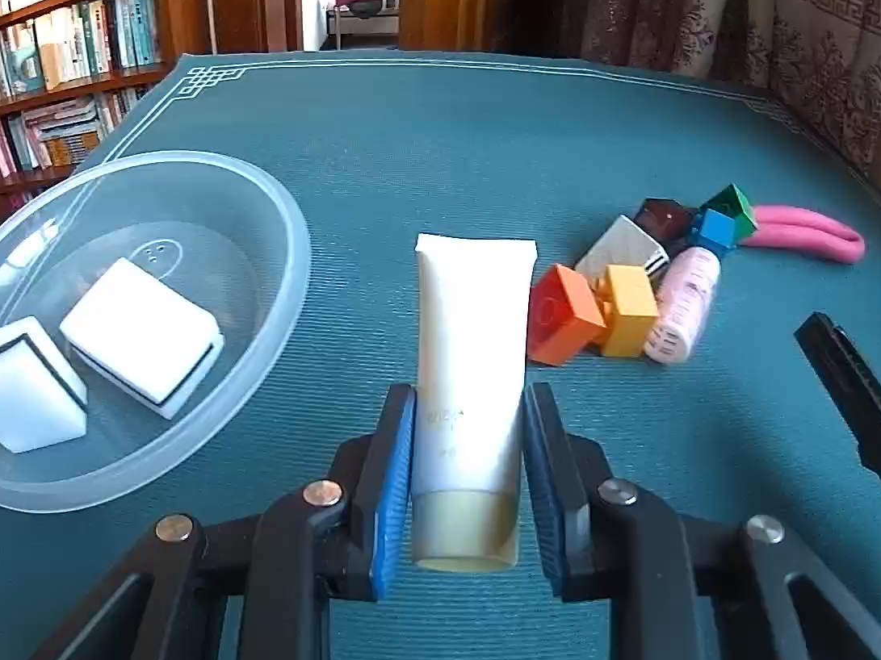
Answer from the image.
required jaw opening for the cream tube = 2.3 cm
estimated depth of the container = 25.8 cm
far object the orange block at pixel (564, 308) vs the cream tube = The orange block
